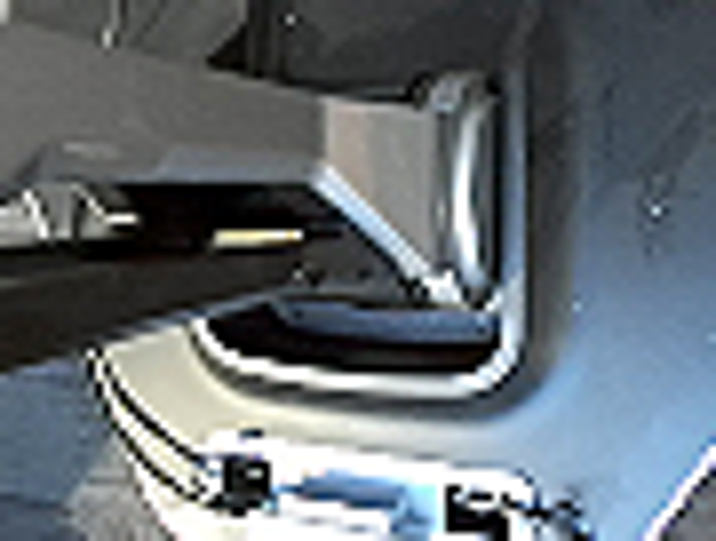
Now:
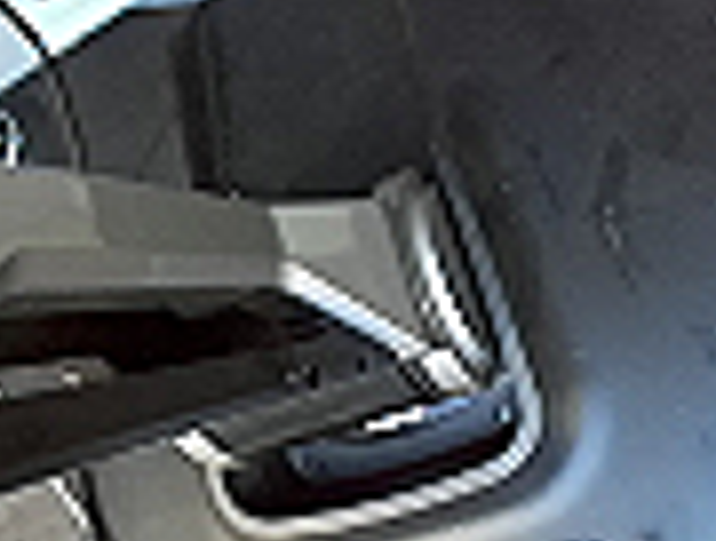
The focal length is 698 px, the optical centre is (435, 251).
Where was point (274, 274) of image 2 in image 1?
[306, 171]
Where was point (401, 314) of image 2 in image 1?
[417, 234]
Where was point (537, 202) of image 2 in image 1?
[591, 144]
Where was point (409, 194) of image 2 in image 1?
[467, 101]
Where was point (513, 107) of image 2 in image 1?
[605, 33]
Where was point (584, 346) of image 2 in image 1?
[583, 300]
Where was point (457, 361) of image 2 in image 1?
[456, 286]
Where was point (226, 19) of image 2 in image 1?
out of view
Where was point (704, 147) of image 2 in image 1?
out of view
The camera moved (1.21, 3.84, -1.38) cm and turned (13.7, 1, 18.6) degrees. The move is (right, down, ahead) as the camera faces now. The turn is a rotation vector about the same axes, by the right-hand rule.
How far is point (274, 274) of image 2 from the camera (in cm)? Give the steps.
Match in image 1: (306, 171)
Lens distortion: small
With the camera's turn undone = (306, 171) rotated by (-13.7, -1, -18.6) degrees = (301, 384)
Shift in y = 384 − 274 = 110 px
Pixels from centre = 384 − 251 = 133 px
Depth = (focal length × move down − pixels from centre × move ahead) / shift = (698 × 3.84 − 133 × (-1.38)) / 110 = (2680.32 − (-183.54)) / 110 = 2863.86 / 110 = 26.0 cm
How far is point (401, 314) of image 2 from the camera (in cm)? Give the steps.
Match in image 1: (417, 234)
Lens distortion: small
With the camera's turn undone = (417, 234) rotated by (-13.7, -1, -18.6) degrees = (427, 409)
Shift in y = 409 − 314 = 95 px
Pixels from centre = 409 − 251 = 158 px
Depth = (focal length × move down − pixels from centre × move ahead) / shift = (698 × 3.84 − 158 × (-1.38)) / 95 = (2680.32 − (-218.04)) / 95 = 2898.36 / 95 = 30.5 cm
